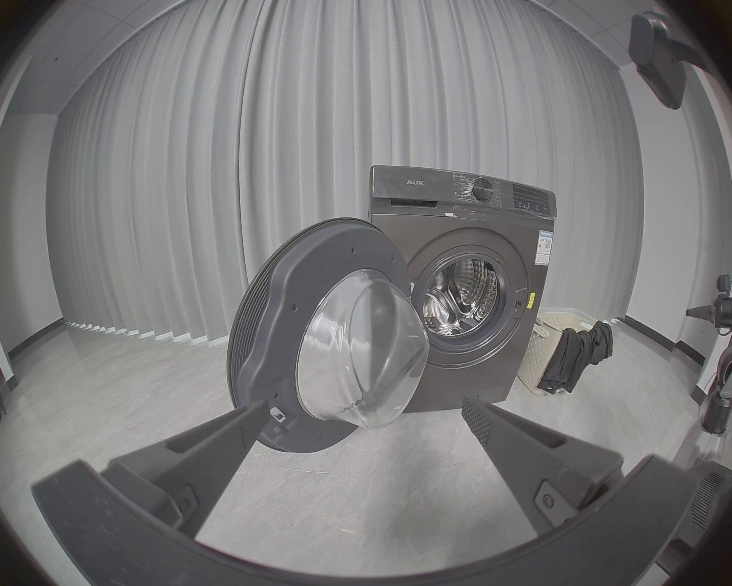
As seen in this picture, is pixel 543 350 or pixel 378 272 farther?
pixel 543 350

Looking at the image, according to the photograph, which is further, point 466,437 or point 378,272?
point 466,437

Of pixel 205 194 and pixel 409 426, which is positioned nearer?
pixel 409 426

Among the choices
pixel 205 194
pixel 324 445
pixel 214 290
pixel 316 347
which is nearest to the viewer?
pixel 316 347

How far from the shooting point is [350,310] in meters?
0.29

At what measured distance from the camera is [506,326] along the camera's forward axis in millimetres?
625

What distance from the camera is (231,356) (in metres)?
0.22

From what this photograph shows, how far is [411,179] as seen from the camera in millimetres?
484

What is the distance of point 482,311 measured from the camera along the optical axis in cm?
72.7

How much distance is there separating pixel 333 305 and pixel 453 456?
680 millimetres

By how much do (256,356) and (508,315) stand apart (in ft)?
2.36

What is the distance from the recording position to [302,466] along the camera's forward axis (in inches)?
20.59

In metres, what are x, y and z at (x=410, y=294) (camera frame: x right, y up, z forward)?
(0.115, -0.003, 0.535)

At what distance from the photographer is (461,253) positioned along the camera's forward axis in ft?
1.81

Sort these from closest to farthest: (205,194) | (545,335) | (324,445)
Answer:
1. (324,445)
2. (545,335)
3. (205,194)

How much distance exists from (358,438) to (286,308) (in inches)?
25.20

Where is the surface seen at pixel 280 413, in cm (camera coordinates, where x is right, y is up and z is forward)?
(-11.3, -16.0, 24.1)

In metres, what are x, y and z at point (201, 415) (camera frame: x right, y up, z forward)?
(-0.691, -0.515, 0.644)

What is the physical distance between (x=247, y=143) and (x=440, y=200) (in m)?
1.00

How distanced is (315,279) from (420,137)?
1068 millimetres

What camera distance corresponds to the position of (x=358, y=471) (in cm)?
52.0

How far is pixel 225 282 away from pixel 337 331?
108.0 centimetres

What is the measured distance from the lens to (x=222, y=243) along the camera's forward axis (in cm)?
97.1
